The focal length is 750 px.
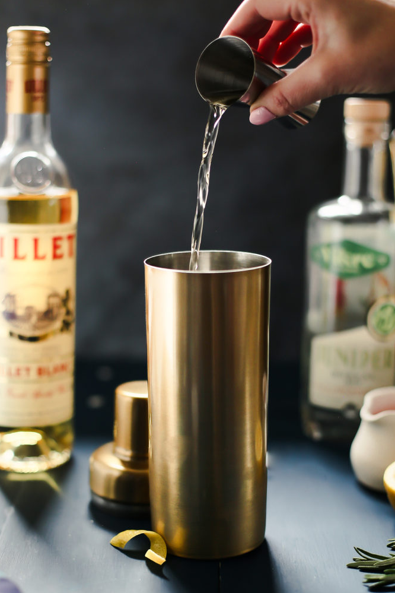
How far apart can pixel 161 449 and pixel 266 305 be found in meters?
0.15

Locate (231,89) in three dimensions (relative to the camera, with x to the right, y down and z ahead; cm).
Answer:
(3, -20, 73)

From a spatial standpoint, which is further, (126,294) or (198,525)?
(126,294)

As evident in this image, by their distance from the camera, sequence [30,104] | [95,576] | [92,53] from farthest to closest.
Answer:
[92,53], [30,104], [95,576]

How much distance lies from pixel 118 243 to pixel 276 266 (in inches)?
10.0

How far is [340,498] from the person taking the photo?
80cm

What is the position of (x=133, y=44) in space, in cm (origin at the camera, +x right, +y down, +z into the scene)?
(-10, -38, 113)

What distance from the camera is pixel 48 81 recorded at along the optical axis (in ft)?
2.72

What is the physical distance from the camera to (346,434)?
0.96m

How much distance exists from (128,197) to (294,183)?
0.26 meters

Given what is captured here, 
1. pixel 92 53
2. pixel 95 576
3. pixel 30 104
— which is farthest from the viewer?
pixel 92 53

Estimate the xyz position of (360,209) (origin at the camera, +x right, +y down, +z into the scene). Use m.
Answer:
(0.20, -0.11, 0.95)

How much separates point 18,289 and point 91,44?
19.1 inches

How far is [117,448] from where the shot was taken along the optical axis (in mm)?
750

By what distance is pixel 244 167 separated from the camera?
1169mm

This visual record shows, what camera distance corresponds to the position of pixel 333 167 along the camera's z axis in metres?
1.17

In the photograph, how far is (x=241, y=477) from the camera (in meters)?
0.64

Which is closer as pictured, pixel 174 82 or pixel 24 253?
pixel 24 253

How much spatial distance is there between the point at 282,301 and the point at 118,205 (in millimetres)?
303

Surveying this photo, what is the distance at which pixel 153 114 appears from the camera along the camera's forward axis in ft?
3.80

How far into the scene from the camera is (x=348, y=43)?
654 millimetres

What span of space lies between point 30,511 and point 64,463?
12cm

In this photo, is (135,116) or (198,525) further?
(135,116)
